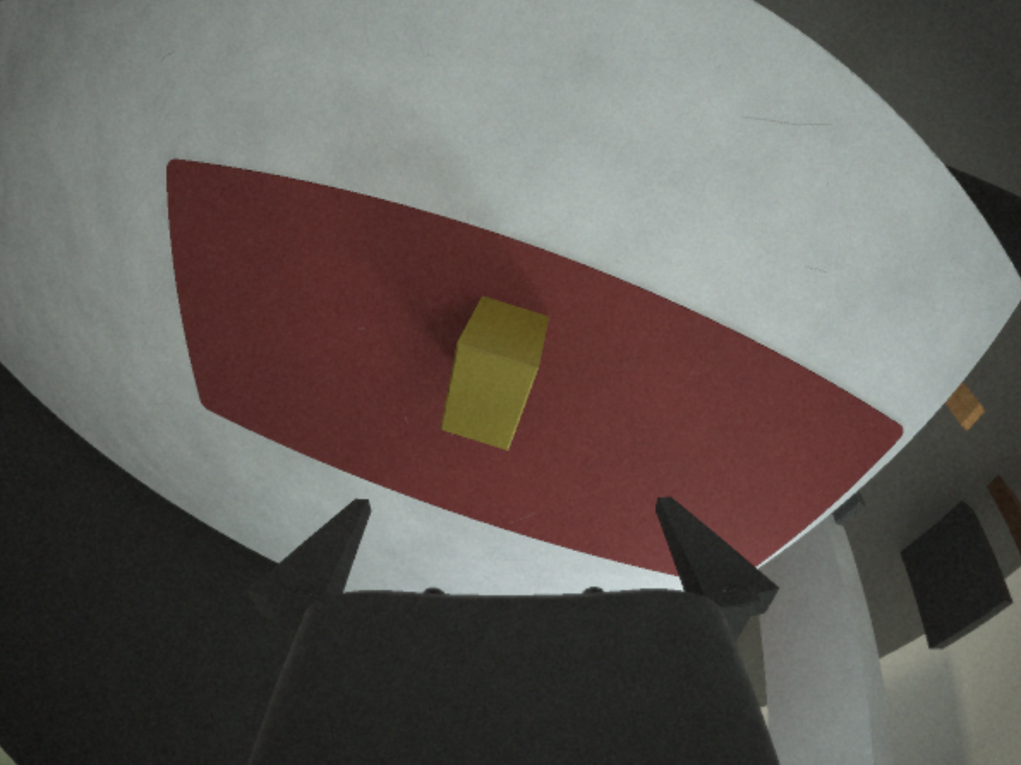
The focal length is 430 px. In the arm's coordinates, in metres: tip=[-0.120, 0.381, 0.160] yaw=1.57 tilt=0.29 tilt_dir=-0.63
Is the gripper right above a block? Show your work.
Block: pixel (493, 373)
Going straight down, the gripper lands at: (545, 352)
Offset right in the image ~ -0.017 m
Offset up in the image ~ 0.018 m (as if seen from straight overhead; perspective puts the point's pixel below the landing spot)
Image right, in the arm's axes = (cos(yaw), sin(yaw)) = (cos(1.57), sin(1.57)) = (0.001, 1.000)
Image up, in the arm's axes = (-sin(yaw), cos(yaw)) = (-1.000, 0.001)
Move = offset right * image right + offset up * image up = -0.017 * (0.001, 1.000) + 0.018 * (-1.000, 0.001) = (-0.018, -0.017) m
Goal = tip + move = (-0.120, 0.381) + (-0.018, -0.017) = (-0.138, 0.364) m
Distance to move = sqrt((-0.018)**2 + (-0.017)**2) = 0.025 m
Lined up (within 0.02 m)? 0.025 >= 0.02, so no
